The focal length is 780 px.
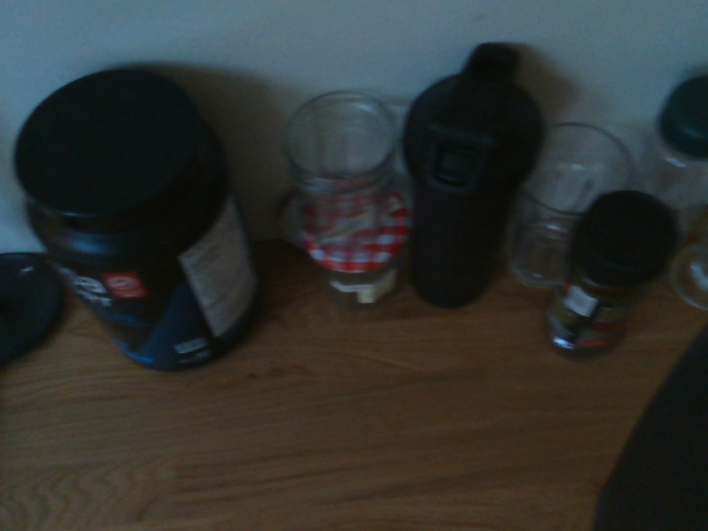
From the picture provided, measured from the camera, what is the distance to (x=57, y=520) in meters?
0.598

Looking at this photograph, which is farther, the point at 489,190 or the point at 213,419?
the point at 213,419

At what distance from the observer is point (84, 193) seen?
18.40 inches

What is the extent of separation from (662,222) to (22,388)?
0.508 m

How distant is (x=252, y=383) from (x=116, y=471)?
12.0 centimetres

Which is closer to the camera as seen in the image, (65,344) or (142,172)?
(142,172)

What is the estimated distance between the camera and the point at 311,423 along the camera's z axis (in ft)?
2.046

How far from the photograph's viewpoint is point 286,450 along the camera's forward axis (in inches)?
24.17

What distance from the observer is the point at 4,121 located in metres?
0.572

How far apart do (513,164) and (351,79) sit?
0.138 meters

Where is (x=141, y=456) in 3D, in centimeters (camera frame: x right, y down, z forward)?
(-16.4, 14.8, 61.7)

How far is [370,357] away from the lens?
2.122 feet

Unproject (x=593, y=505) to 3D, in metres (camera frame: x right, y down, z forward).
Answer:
(0.179, 0.179, 0.583)

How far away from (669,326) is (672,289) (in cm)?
3.6

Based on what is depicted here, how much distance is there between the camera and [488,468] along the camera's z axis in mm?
600

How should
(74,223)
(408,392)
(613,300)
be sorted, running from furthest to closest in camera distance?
(408,392), (613,300), (74,223)

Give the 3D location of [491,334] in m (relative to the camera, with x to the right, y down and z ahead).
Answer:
(0.115, 0.058, 0.651)

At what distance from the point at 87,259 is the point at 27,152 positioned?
0.073 metres

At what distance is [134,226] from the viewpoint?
47.9cm

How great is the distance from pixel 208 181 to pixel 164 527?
10.50 inches

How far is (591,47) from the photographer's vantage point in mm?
554

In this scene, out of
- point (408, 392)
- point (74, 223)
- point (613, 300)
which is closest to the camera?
point (74, 223)
